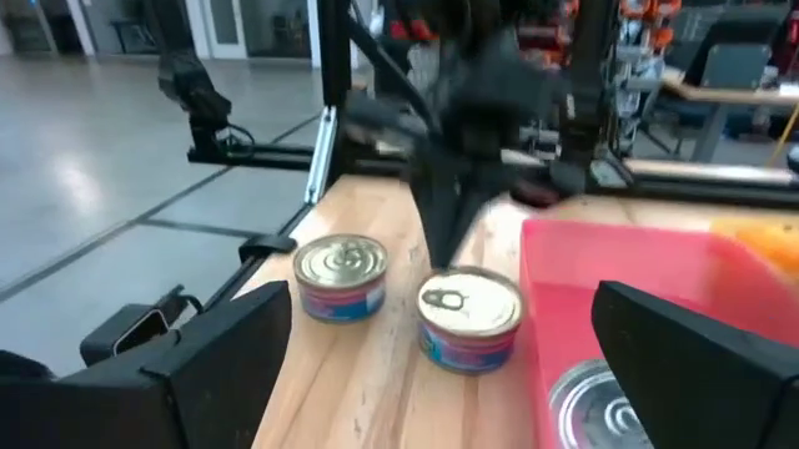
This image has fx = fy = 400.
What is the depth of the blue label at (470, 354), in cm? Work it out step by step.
Physical span ≈ 6.5 cm
Edges: (421, 344), (504, 361)
Span in pixels = sqrt((504 - 421)^2 + (361 - 344)^2) = 85 px
Depth = focal length * physical span / span in pixels = 400 * 6.5 / 85 = 30.6 cm
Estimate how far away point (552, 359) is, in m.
0.322
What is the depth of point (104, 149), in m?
3.345
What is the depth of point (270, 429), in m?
0.267
